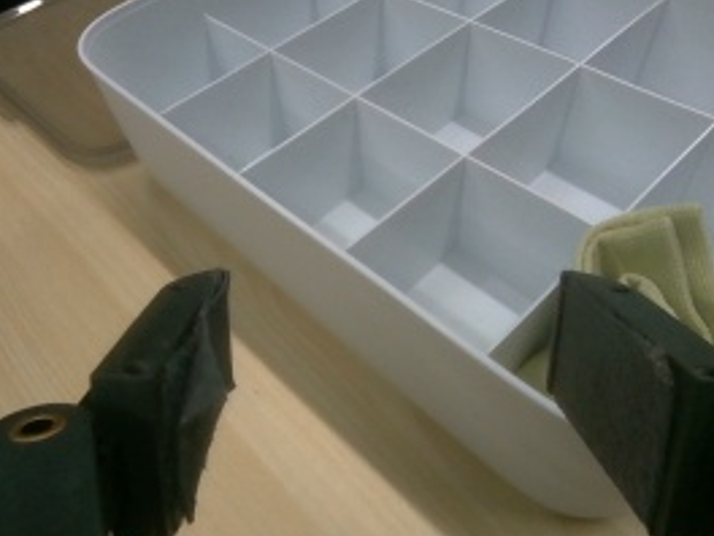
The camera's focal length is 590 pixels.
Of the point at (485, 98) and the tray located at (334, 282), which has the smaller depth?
the tray located at (334, 282)

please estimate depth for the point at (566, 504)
7.2 in

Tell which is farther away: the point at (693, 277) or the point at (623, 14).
the point at (623, 14)

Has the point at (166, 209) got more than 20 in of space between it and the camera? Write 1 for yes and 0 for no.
0

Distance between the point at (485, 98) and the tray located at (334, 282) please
6.5 in

